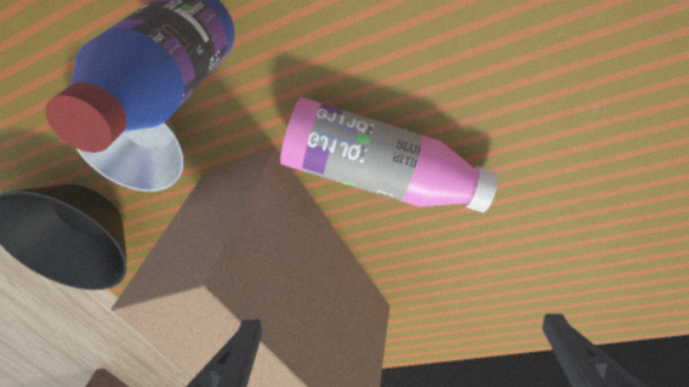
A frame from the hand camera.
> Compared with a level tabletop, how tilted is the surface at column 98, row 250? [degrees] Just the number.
56
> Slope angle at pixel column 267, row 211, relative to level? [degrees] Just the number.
90
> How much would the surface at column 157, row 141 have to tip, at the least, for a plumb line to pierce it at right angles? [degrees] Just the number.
0
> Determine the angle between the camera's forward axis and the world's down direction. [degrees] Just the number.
41
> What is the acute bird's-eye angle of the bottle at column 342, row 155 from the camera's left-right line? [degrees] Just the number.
14
